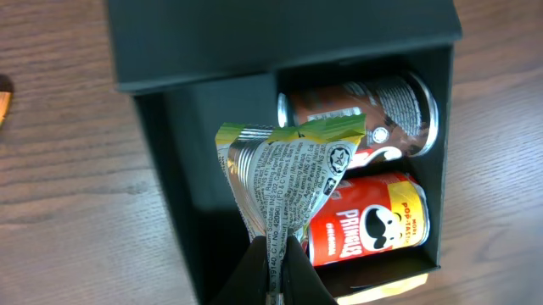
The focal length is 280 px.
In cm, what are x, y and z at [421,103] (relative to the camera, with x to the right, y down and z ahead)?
(10.2, -3.4, 18.9)

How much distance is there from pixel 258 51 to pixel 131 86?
0.07 metres

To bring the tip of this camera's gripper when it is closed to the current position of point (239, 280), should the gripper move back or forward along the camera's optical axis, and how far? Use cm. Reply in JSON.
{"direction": "back", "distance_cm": 3.2}

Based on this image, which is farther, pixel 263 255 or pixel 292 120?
pixel 292 120

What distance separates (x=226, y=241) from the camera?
269 millimetres

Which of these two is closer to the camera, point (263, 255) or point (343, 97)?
point (263, 255)

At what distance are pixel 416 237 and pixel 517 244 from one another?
246 mm

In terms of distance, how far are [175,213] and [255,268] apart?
127 mm

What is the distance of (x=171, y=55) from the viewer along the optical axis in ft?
0.47

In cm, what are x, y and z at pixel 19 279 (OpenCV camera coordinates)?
(-22.8, 11.3, 24.5)

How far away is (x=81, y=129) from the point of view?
217mm

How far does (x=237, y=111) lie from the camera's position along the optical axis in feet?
0.77

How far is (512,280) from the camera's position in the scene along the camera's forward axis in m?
0.37

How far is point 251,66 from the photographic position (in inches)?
5.85

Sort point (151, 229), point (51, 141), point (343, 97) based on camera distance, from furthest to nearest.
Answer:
1. point (151, 229)
2. point (51, 141)
3. point (343, 97)

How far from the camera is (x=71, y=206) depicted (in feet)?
0.77

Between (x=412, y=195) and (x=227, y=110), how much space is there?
167mm

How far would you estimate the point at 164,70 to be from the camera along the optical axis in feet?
0.47

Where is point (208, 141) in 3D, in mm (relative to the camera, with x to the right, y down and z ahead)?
(-56, -9, 237)

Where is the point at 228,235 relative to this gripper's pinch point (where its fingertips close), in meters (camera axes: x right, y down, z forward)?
(-0.043, 0.047, 0.172)

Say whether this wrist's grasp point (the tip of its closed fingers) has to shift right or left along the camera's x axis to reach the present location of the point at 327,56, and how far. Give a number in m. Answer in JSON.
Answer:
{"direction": "right", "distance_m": 0.031}

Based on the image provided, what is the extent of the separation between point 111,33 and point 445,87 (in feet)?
0.66

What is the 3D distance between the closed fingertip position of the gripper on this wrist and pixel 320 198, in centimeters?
2.5

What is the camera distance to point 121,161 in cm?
23.0

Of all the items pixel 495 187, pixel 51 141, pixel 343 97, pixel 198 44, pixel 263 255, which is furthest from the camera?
pixel 495 187

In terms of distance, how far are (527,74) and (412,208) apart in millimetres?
203
